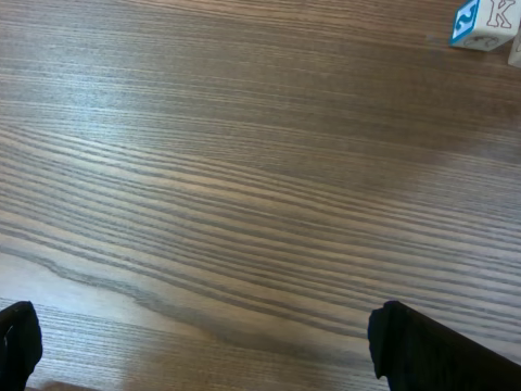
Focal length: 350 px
With respect to the fingers, the cube located at (487, 17) is located on the right.
Along the gripper's pointing direction, the cube located at (487, 17) lies ahead of the fingertips by 8.3 inches.
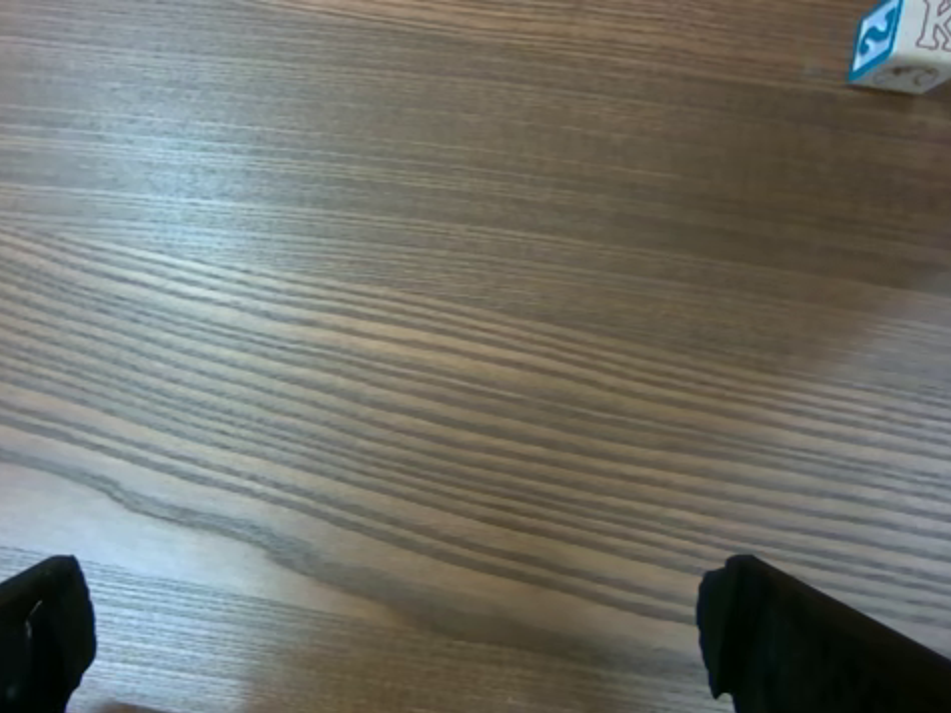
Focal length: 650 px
With respect to the fingers, the cube located at (917, 33) is located on the right.
Along the gripper's pointing direction, the cube located at (917, 33) lies ahead of the fingertips by 8.3 inches.
